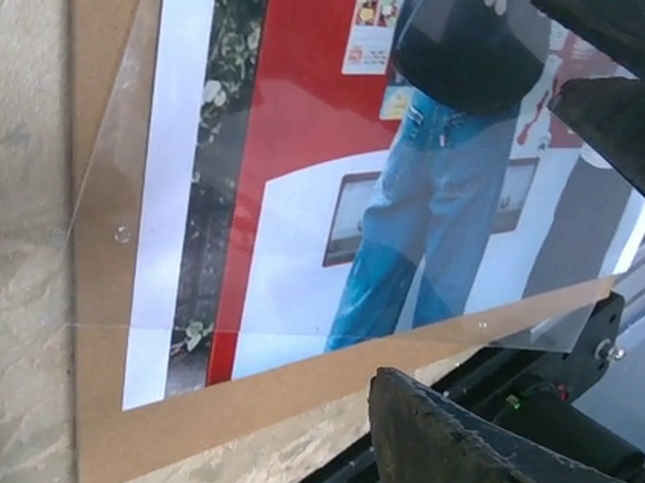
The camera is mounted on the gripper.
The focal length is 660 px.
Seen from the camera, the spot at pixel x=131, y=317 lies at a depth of 0.175m.
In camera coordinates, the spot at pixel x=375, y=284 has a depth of 0.242m.
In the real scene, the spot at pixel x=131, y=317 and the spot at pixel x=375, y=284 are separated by 0.098m, point to point.
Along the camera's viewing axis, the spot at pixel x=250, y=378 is 0.219m out.
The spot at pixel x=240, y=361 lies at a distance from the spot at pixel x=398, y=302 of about 0.072m.
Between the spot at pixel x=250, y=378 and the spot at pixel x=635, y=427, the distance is 0.429m.
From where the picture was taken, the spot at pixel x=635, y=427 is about 0.545m away.
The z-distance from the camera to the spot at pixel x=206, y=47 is 0.156m.
